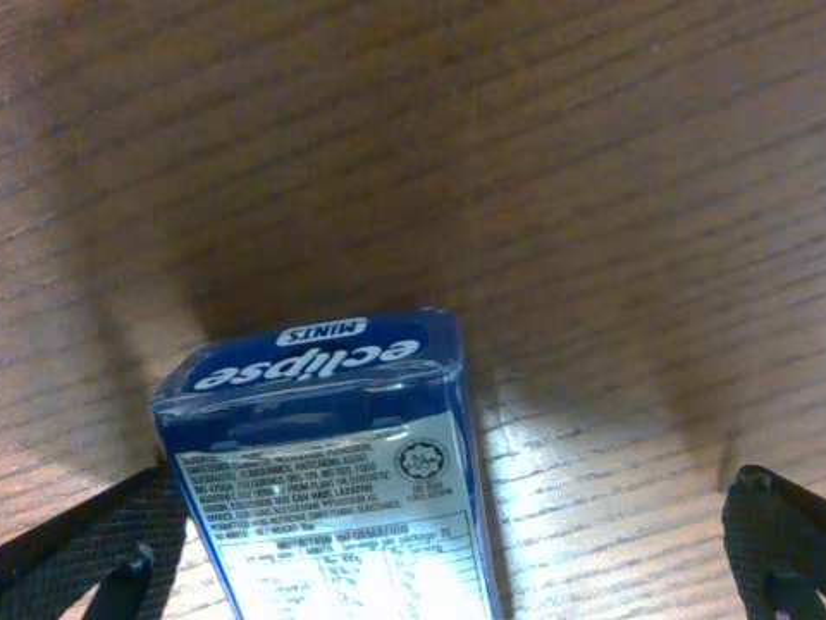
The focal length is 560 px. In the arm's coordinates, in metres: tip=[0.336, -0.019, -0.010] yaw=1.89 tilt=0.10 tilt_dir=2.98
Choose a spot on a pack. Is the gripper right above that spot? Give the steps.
Pack: pixel (315, 433)
Where the gripper would land: (449, 512)
Error right in the image ≈ -0.017 m
Error up in the image ≈ 0.027 m
Image right, in the arm's axes = (cos(yaw), sin(yaw)) = (cos(1.89), sin(1.89)) = (-0.314, 0.949)
Image up, in the arm's axes = (-sin(yaw), cos(yaw)) = (-0.949, -0.314)
Move = error right * image right + error up * image up = -0.017 * (-0.314, 0.949) + 0.027 * (-0.949, -0.314) = (-0.020, -0.025) m
Target = tip + move = (0.336, -0.019) + (-0.020, -0.025) = (0.316, -0.044) m
Distance to move = sqrt((-0.020)^2 + (-0.025)^2) = 0.032 m
Lined up (within 0.02 m)? 0.032 >= 0.02, so no
